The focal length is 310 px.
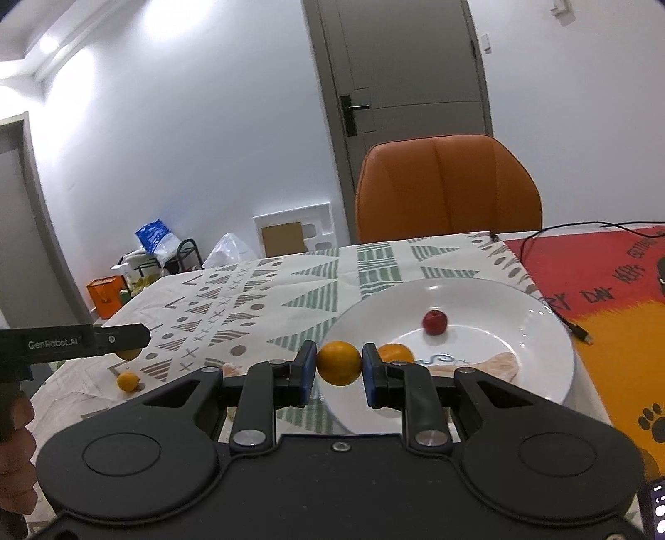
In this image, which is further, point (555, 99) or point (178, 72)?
point (178, 72)

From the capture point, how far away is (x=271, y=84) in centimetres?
143.6

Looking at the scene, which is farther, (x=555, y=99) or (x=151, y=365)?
(x=555, y=99)

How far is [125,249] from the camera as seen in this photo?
6.407ft

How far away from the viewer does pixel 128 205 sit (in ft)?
5.92

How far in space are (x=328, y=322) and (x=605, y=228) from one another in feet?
1.81

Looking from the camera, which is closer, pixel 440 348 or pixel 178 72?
pixel 440 348

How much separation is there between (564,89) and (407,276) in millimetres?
956

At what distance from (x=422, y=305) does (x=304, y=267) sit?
0.24m

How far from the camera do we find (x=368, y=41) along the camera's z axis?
1295 mm

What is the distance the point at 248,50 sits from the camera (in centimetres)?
134.2

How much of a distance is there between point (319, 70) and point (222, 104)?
1.922ft

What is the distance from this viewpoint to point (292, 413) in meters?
0.23

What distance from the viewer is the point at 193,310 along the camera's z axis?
43.6cm

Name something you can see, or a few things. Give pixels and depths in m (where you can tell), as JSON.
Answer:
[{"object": "red-orange mat", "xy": [615, 291]}, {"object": "orange chair", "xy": [447, 187], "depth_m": 0.736}, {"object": "small red fruit", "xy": [434, 322], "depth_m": 0.281}, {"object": "small orange", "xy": [128, 381], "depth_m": 0.279}, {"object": "black cable", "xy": [574, 328]}]

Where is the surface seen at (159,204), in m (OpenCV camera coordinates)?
(-1.224, -0.464, 1.794)

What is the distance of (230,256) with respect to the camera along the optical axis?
1.66m

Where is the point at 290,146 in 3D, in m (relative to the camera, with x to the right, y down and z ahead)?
(-0.281, -0.700, 1.593)
